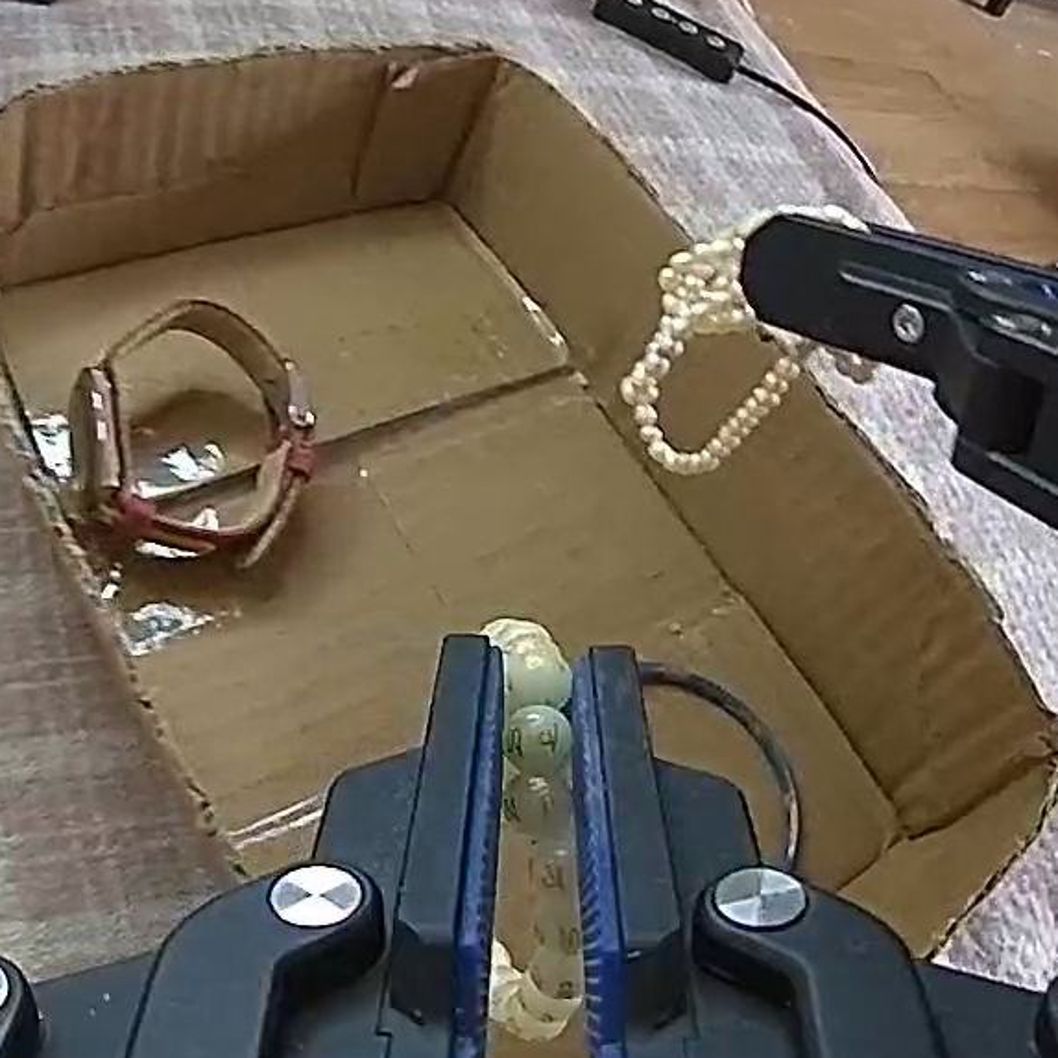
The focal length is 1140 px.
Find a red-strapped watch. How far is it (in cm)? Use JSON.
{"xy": [109, 499], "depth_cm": 23.7}
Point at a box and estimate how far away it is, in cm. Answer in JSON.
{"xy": [427, 233], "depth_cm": 35.5}
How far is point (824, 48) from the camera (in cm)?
134.7
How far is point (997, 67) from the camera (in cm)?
153.3
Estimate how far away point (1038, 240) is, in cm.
123.2
